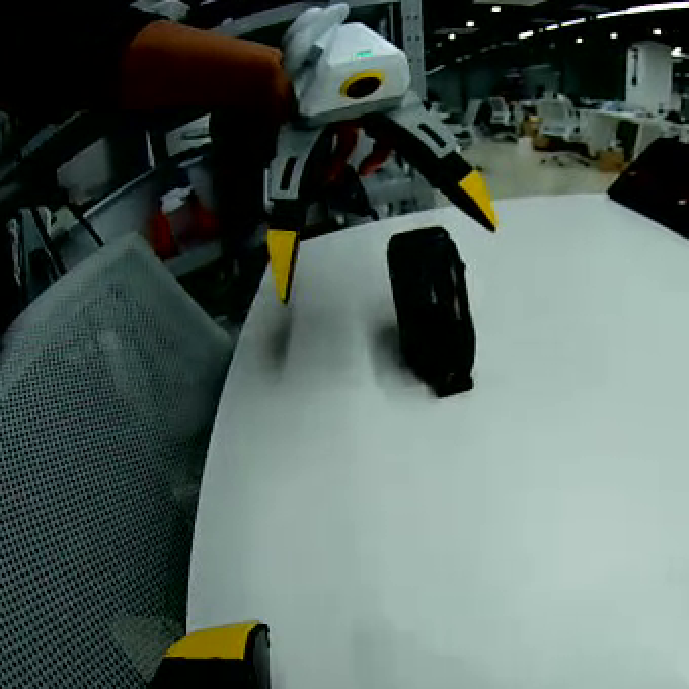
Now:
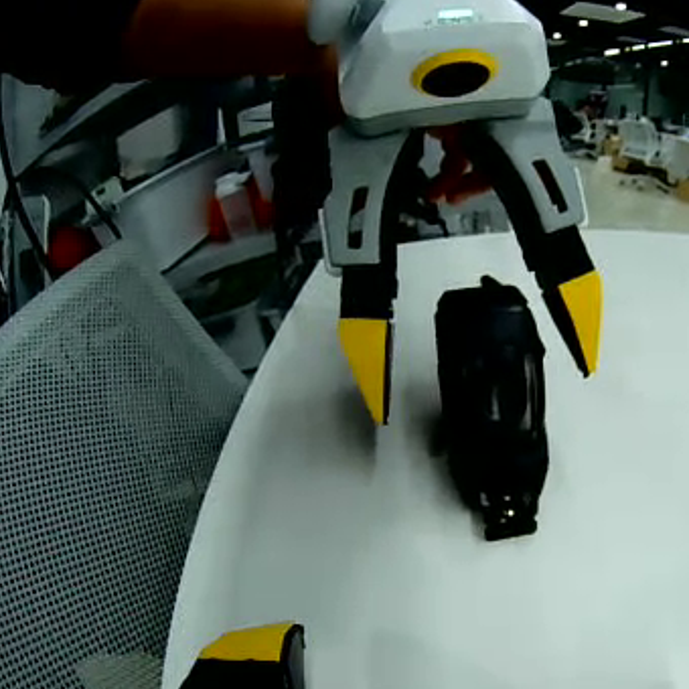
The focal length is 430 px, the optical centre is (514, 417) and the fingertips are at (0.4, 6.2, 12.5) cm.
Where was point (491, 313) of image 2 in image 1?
[424, 242]
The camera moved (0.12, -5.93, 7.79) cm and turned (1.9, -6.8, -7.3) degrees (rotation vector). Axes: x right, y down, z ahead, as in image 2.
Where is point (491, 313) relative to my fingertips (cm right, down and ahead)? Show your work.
In image 1: (424, 242)
Lens distortion: too large to triangulate
Estimated depth ≈ 17.5 cm
Right of the camera ≈ -1.0 cm
Down from the camera ≈ -4.4 cm
From the fingertips = (right, down, depth) − fingertips = (-1.0, -4.4, 17.5) − (0.4, 6.2, 12.5) = (-1.4, -10.6, 5.0) cm
Would the fingertips close on that exact spot? no
